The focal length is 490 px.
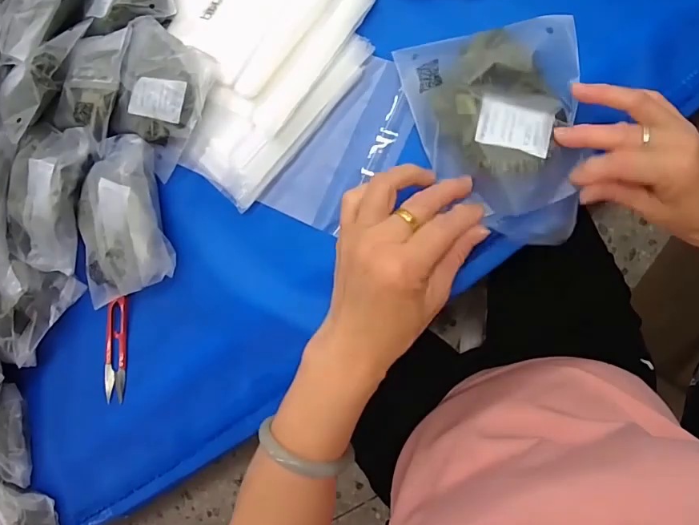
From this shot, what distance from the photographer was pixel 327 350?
0.322 metres

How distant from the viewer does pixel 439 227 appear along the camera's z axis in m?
0.288

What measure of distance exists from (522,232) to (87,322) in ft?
1.229

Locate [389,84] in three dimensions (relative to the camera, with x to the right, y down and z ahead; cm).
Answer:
(2.9, -13.5, 35.5)

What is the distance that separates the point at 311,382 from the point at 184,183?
0.193 m

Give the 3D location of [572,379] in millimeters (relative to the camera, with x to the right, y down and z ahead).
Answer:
(182, 98, 369)

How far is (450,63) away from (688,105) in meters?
0.198

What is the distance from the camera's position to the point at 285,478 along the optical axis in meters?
0.312

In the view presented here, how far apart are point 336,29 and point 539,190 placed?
0.198 metres

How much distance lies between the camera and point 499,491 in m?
0.252

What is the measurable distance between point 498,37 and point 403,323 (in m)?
0.200

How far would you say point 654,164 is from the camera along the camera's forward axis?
245 millimetres

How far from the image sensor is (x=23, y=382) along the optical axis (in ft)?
1.370

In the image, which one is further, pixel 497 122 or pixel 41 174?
pixel 41 174

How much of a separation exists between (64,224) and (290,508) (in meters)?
0.283

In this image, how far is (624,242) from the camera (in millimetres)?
993

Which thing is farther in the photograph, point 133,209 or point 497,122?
point 133,209

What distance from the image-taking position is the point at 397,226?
288 millimetres

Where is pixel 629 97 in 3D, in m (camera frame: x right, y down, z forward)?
(0.174, -0.104, 0.259)

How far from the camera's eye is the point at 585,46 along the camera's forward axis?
0.321 m
